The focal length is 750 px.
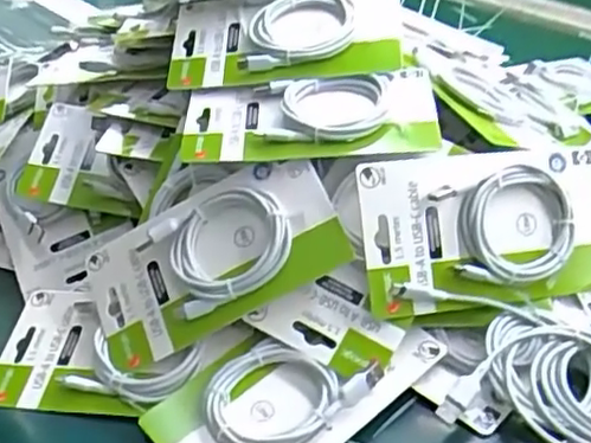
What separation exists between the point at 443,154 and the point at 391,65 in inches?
3.69

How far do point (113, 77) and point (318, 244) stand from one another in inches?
10.48

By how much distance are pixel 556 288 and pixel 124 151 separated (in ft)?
1.120

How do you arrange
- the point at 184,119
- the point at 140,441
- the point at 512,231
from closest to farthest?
the point at 140,441
the point at 512,231
the point at 184,119

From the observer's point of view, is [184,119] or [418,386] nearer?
[418,386]

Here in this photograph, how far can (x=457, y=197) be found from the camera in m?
0.487

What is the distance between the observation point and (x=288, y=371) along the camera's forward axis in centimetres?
47.8

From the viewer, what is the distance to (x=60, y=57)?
2.478 ft

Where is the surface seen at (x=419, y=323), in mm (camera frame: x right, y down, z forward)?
(81, 67, 492)

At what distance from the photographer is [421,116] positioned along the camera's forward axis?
538 millimetres

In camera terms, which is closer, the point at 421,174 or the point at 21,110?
the point at 421,174

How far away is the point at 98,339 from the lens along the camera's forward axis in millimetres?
506

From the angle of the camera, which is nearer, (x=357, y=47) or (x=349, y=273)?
(x=349, y=273)

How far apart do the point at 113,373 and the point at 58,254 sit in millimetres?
157

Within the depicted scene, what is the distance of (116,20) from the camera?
730 millimetres

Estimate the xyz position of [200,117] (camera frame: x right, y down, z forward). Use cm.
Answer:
(-7.0, -7.6, 54.9)

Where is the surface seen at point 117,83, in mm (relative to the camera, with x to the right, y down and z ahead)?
(-152, -118, 633)

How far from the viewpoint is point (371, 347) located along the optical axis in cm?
48.3

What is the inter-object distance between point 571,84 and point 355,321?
0.447 meters

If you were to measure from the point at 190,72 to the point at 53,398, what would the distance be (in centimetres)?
26.3

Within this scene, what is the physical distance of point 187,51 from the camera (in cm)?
60.4

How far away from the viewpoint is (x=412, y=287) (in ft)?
1.554

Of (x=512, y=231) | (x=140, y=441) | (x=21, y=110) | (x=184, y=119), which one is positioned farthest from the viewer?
(x=21, y=110)
